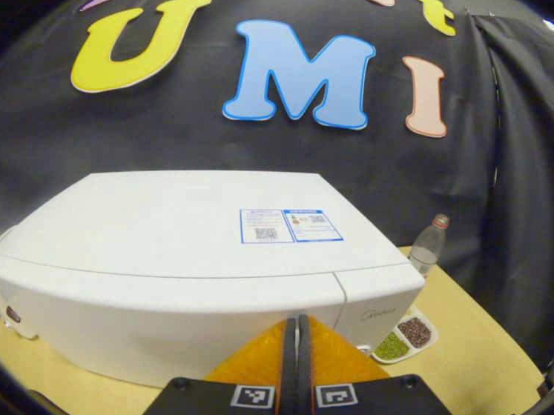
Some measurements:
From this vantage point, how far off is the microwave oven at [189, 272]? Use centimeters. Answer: 15.1 cm.
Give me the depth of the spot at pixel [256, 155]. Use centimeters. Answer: 55.1 cm.
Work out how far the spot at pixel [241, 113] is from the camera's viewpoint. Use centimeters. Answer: 50.2 cm.
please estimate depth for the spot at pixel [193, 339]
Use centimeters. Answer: 13.8 cm.
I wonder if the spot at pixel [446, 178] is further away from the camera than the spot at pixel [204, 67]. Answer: Yes.
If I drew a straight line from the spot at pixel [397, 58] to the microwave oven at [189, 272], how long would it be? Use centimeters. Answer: 76.9 cm.
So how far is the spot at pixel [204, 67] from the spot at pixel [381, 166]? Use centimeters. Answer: 54.9 cm.
